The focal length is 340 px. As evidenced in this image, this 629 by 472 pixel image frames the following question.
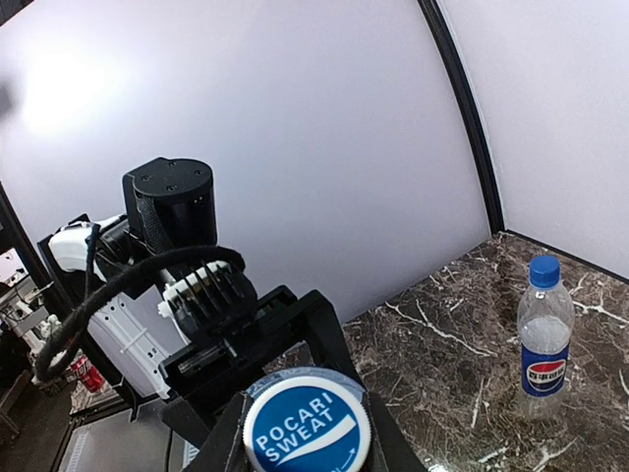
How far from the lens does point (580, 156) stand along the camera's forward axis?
0.448 meters

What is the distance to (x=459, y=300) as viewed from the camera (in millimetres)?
601

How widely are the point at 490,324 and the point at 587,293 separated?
0.629ft

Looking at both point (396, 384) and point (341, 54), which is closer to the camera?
point (396, 384)

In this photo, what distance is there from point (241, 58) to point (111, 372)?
732 mm

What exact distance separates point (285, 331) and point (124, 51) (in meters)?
0.606

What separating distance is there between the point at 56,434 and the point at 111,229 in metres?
2.617

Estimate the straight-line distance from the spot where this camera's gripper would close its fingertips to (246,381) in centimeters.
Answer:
13.6

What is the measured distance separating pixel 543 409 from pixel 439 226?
51.1 centimetres

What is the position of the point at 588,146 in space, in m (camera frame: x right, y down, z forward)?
(0.486, -0.156, 0.422)

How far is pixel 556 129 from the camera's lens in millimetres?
477

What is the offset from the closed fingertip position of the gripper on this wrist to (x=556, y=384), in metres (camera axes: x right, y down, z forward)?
(0.280, 0.113, 0.184)

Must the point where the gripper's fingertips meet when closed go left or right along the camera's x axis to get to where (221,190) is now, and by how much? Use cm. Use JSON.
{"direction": "left", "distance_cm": 16.0}

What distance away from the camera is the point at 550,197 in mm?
566

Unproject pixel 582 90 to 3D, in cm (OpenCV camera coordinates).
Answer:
(45.1, -23.7, 38.3)

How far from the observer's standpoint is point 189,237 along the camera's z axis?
0.217 m

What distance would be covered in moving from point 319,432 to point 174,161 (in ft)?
0.712

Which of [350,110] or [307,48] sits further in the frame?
[350,110]

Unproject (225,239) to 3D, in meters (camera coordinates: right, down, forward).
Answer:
(-0.156, 0.005, 0.647)

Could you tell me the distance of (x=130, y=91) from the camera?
53.3 centimetres

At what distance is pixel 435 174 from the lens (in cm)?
71.9

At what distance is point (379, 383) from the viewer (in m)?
0.510

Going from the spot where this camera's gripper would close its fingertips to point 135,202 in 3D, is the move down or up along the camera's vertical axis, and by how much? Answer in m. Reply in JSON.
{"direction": "up", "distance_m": 0.077}

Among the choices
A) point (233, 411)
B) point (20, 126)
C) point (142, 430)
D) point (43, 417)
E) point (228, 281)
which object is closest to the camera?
point (233, 411)

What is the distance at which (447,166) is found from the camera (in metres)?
0.722

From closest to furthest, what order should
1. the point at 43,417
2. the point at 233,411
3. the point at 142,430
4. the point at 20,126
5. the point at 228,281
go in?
the point at 233,411 → the point at 228,281 → the point at 20,126 → the point at 142,430 → the point at 43,417
